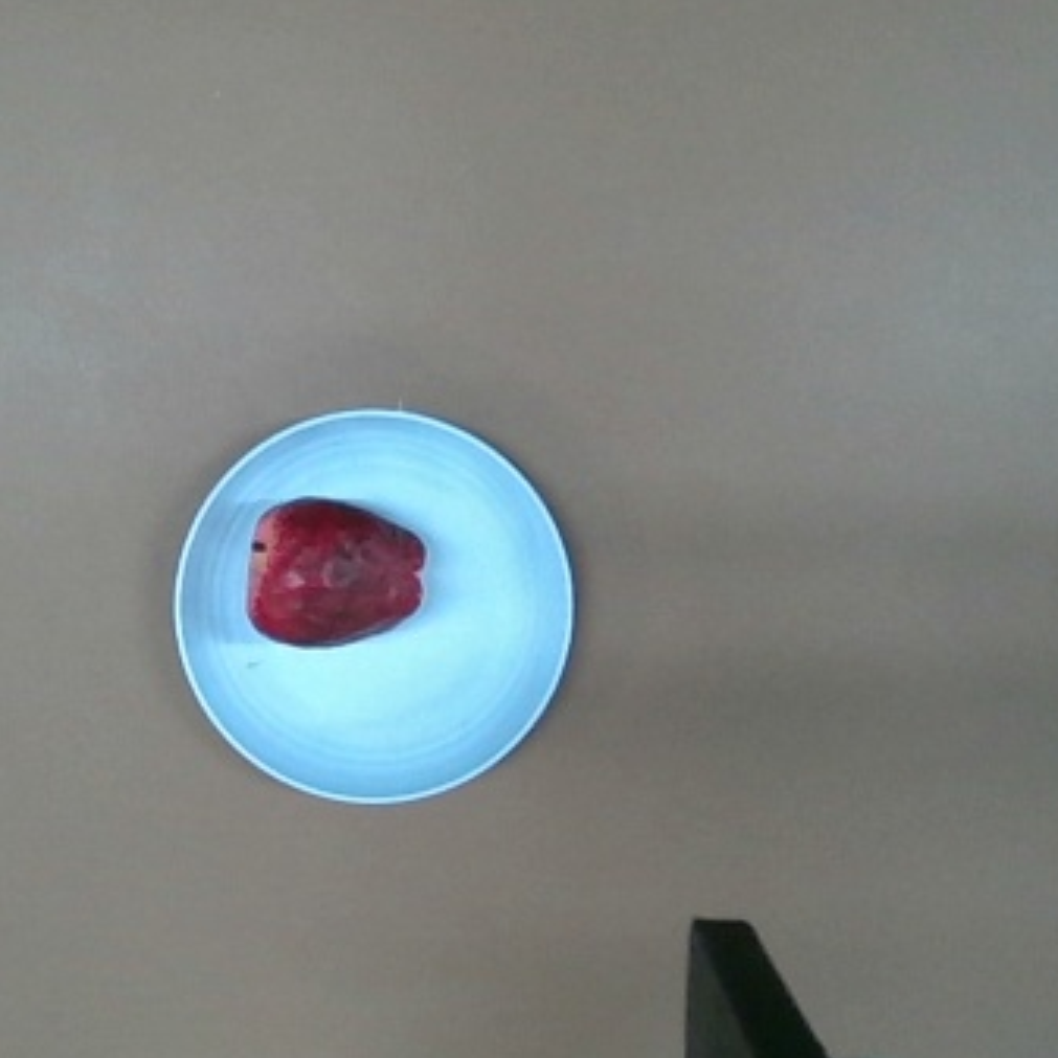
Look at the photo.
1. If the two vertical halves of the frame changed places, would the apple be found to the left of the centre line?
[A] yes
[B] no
B
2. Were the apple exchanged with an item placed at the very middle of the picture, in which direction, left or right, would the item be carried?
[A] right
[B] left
B
